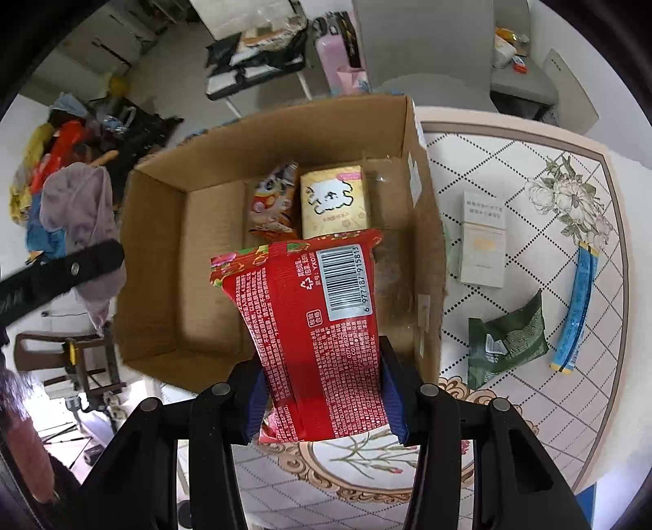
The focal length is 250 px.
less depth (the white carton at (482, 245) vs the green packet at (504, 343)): green packet
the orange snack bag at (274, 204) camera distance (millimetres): 249
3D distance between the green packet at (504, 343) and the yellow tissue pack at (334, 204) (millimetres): 218
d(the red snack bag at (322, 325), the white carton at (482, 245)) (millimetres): 225
